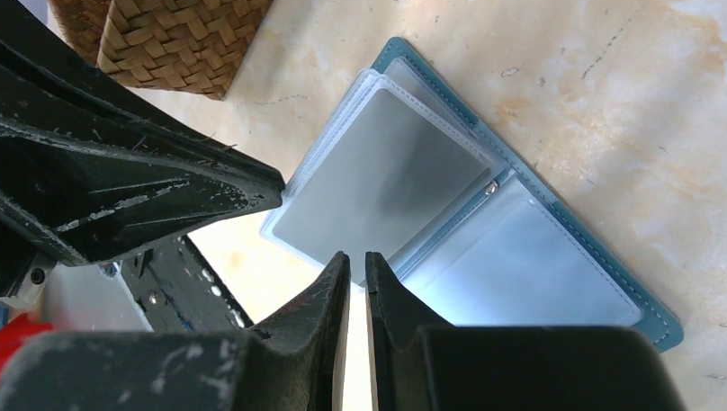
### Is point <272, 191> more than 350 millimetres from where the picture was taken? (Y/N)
N

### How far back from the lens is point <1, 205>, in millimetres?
Somewhere near 124 millimetres.

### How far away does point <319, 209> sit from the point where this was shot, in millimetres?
Point <319, 209> sits about 163 millimetres away.

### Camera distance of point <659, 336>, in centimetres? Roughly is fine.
13 centimetres from the camera.

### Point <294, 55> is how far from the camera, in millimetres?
Somewhere near 222 millimetres.

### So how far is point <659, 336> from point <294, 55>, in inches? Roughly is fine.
About 8 inches apart.

